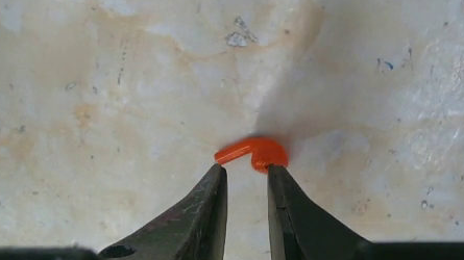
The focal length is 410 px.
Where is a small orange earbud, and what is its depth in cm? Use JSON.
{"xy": [265, 151], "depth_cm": 17.1}
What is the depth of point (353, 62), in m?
0.154
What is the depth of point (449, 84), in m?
0.148
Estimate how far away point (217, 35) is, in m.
0.164
